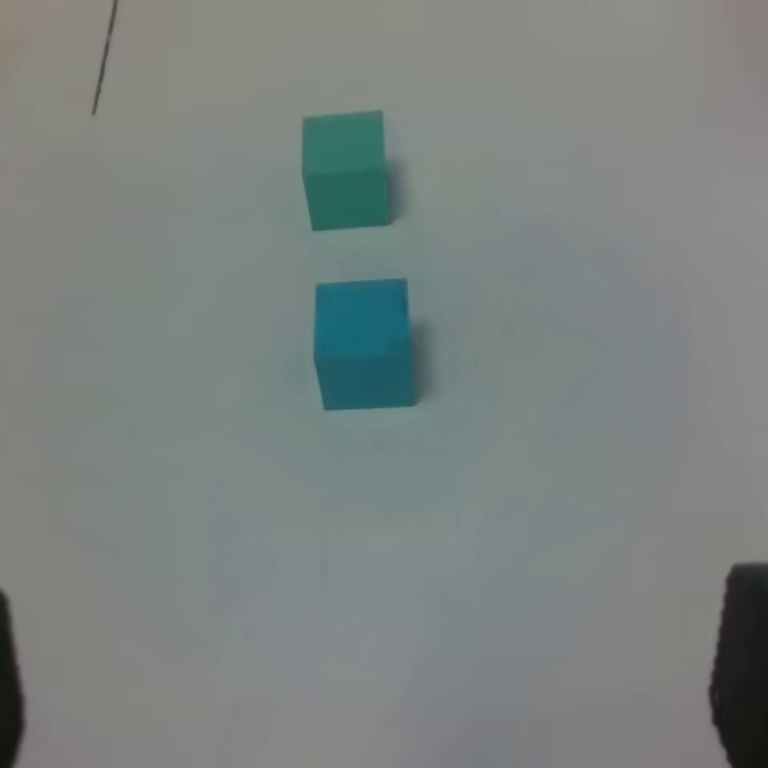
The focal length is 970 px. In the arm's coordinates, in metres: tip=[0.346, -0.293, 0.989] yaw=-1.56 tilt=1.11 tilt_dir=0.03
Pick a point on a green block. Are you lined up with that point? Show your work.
Green block: at (346, 168)
Spot straight below the gripper: below the picture
Gap right in the picture ~ 0.011 m
Gap up in the picture ~ 0.303 m
Picture right, in the arm's axes = (cos(yaw), sin(yaw)) = (cos(-1.56), sin(-1.56)) = (0.011, -1.000)
Picture up, in the arm's axes = (-sin(yaw), cos(yaw)) = (1.000, 0.011)
Move = gap right * picture right + gap up * picture up = 0.011 * (0.011, -1.000) + 0.303 * (1.000, 0.011) = (0.303, -0.008) m
New position = tip + move = (0.346, -0.293) + (0.303, -0.008) = (0.649, -0.301) m
Length of the move = sqrt(0.303**2 + (-0.008)**2) = 0.303 m
Lined up (within 0.02 m)? 0.303 >= 0.02, so no
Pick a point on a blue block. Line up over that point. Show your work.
Blue block: at (365, 343)
Spot straight below the gripper: below the picture
Gap right in the picture ~ 0.015 m
Gap up in the picture ~ 0.202 m
Picture right, in the arm's axes = (cos(yaw), sin(yaw)) = (cos(-1.56), sin(-1.56)) = (0.011, -1.000)
Picture up, in the arm's axes = (-sin(yaw), cos(yaw)) = (1.000, 0.011)
Move = gap right * picture right + gap up * picture up = 0.015 * (0.011, -1.000) + 0.202 * (1.000, 0.011) = (0.202, -0.013) m
New position = tip + move = (0.346, -0.293) + (0.202, -0.013) = (0.548, -0.306) m
Length of the move = sqrt(0.202**2 + (-0.013)**2) = 0.202 m
Lined up to begin with (within 0.02 m)? 0.202 >= 0.02, so no
